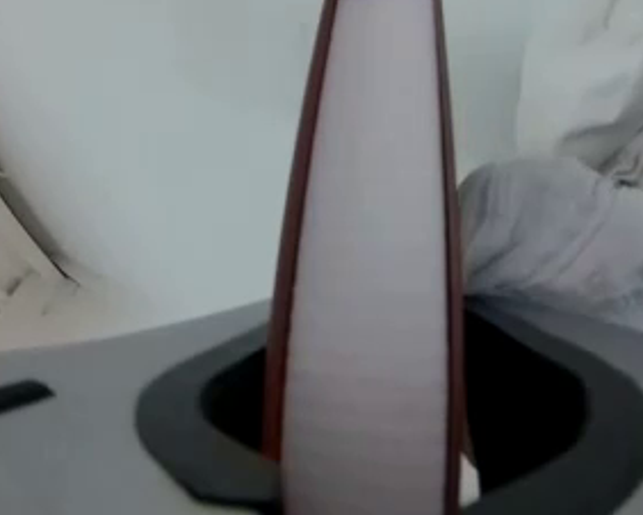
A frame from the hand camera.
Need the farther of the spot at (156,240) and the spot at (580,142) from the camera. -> spot at (156,240)
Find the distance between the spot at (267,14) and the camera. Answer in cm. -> 37.2
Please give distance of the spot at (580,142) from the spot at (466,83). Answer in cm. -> 20.1
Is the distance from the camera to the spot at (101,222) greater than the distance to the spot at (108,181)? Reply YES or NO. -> YES.
